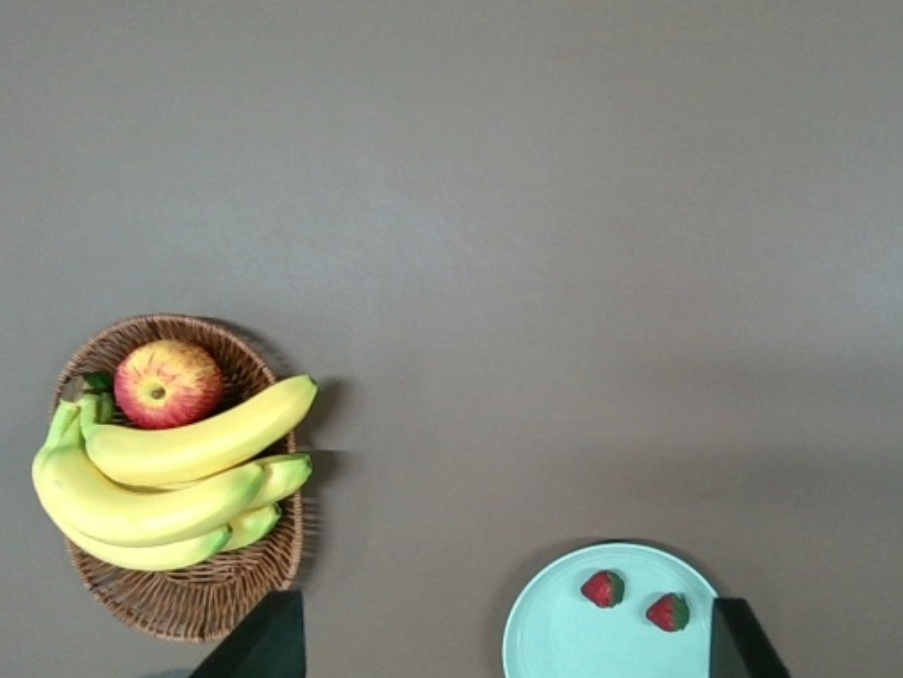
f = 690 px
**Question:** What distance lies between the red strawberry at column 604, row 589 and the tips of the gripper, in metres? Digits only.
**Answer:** 0.436

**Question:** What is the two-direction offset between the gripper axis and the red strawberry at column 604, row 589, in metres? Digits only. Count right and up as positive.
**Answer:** (0.054, -0.154)

